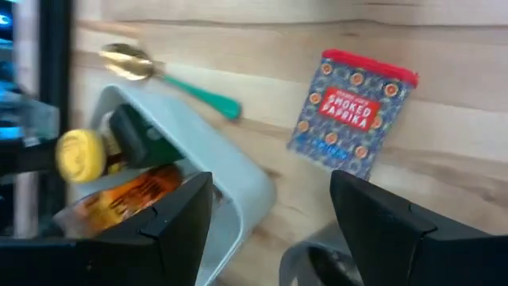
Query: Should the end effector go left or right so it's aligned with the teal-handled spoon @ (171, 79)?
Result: left
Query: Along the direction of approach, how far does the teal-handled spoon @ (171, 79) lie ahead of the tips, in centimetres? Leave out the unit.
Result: 22.1
